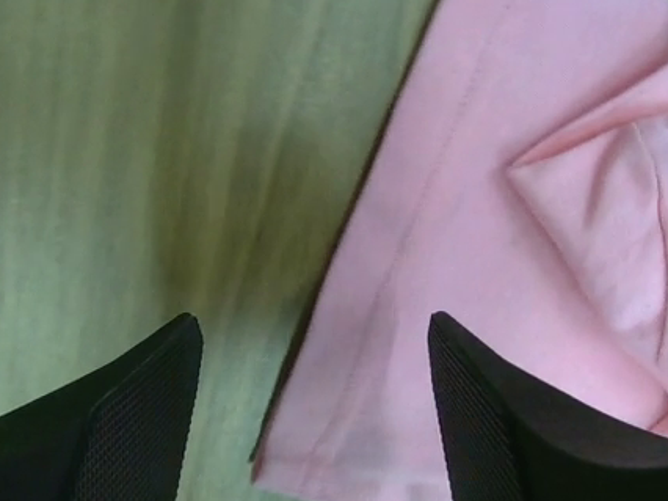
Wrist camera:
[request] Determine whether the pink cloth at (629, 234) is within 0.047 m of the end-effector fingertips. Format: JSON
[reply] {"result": false}
